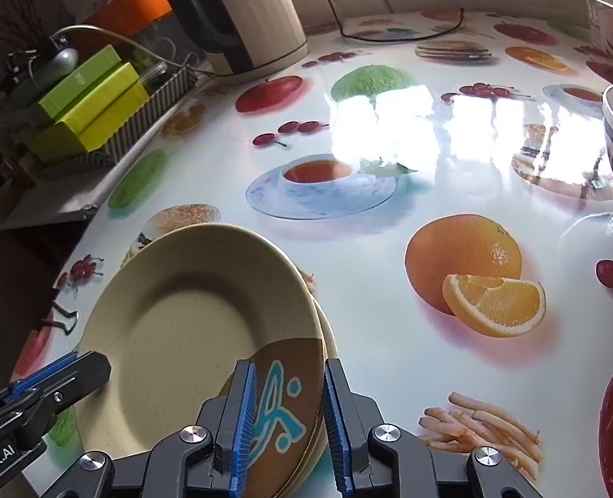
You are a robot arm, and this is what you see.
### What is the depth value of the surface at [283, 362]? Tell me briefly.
The surface at [283, 362] has a depth from the camera of 11.8 centimeters.

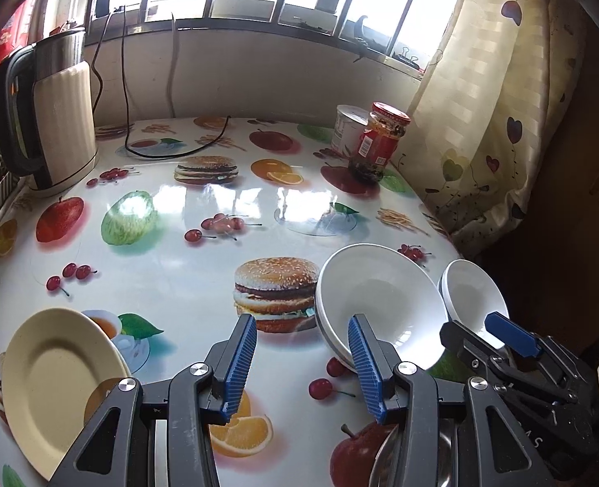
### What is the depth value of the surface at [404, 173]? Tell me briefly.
The surface at [404, 173] has a depth from the camera of 55.2 centimeters.

